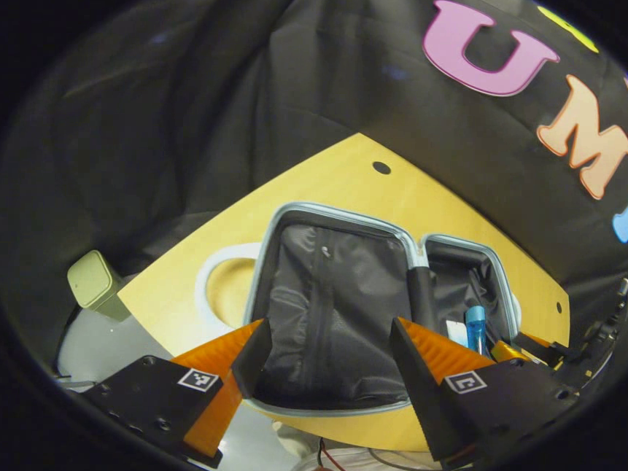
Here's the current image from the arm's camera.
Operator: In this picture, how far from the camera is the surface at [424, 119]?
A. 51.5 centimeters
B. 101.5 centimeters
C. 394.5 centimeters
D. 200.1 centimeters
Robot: A.
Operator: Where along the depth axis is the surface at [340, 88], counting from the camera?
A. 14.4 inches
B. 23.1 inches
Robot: B.
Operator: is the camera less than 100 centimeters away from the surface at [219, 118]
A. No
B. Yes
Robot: B.
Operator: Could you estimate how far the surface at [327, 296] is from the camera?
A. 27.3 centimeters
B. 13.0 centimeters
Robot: A.
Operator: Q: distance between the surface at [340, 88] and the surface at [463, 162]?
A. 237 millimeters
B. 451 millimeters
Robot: B.
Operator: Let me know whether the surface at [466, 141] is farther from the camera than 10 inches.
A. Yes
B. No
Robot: A.
